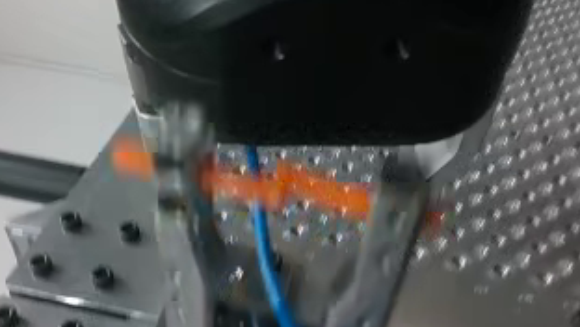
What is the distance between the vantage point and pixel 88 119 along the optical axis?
4.859 feet

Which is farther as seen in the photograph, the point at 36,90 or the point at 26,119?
the point at 36,90

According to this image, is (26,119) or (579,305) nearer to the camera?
(579,305)

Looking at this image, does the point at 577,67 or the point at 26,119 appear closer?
the point at 577,67

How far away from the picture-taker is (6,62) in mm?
1656

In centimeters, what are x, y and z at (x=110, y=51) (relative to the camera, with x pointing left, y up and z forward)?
(50.0, 31.3, 156.2)

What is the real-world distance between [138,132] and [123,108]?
4.110ft

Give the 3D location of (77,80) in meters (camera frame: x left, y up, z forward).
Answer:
(0.614, 0.239, 1.611)

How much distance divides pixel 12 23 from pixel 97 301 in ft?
5.096

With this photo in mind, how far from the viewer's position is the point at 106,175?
0.305 metres

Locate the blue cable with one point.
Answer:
(266, 262)

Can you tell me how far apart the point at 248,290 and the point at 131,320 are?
0.171ft

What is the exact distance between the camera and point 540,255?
28.8 cm

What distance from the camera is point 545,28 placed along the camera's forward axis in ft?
1.627

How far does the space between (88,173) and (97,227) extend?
0.043 metres

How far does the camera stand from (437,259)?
0.279 meters

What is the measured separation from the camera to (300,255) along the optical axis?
10.70 inches

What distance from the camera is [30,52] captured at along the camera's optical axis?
1.613 metres
